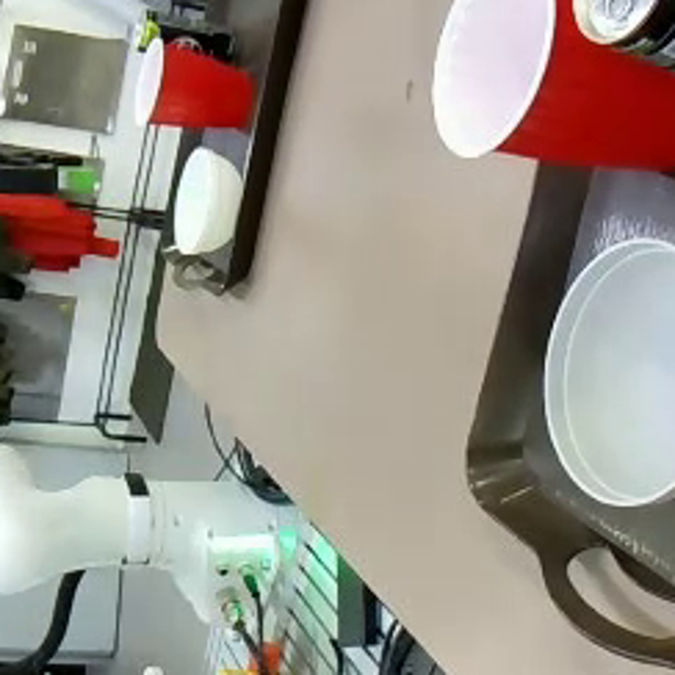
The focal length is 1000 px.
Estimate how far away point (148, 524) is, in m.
1.19
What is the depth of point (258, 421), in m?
0.96
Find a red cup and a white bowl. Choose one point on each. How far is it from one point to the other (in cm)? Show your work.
Red cup: at (186, 89), depth: about 100.1 cm
White bowl: at (654, 347), depth: about 44.4 cm
Difference across the image: about 42.8 cm
Depth difference = 100.1 - 44.4 = 55.7 cm
Total distance = sqrt(difference across the image^2 + depth difference^2) = sqrt(42.8^2 + 55.7^2) = 70.2 cm
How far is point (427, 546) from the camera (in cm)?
65.2
